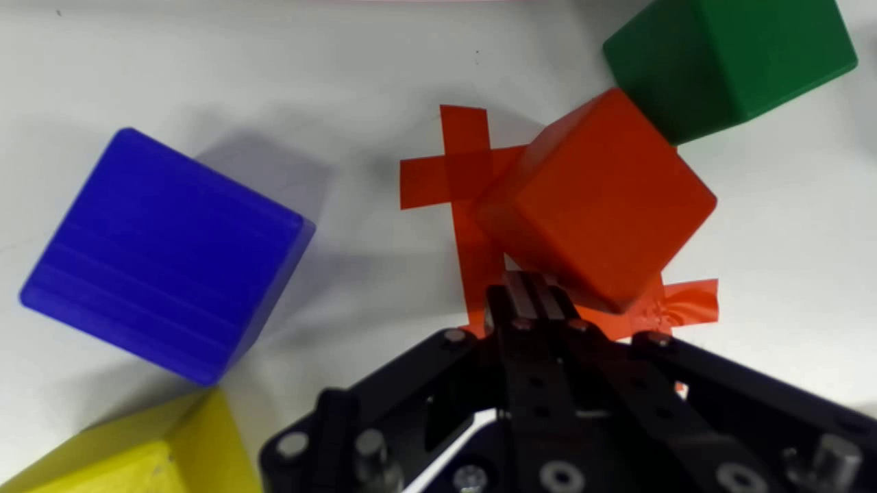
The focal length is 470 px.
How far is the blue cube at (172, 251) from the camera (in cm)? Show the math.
True size ~ 4.8 cm
Opposite edges: (123, 348), (214, 171)
Apparent size = sqrt((214 - 123)**2 + (348 - 171)**2) = 199 px
Distance = focal length * true size / apparent size = 470 * 4.8 / 199 = 11.3 cm
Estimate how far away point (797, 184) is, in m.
0.21
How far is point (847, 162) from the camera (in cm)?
21.3
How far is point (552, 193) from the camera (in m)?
0.13
